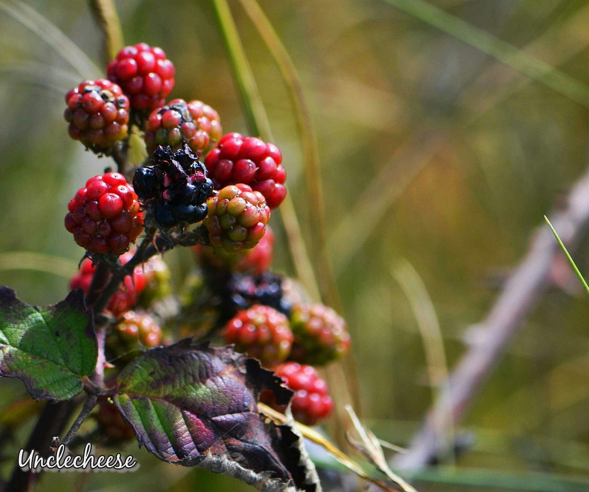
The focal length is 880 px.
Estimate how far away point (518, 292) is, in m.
0.23
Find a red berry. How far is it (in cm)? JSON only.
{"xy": [248, 166], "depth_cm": 13.6}
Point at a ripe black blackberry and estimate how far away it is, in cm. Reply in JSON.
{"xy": [244, 292], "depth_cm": 18.0}
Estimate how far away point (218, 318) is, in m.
0.18
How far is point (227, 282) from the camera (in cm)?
18.2
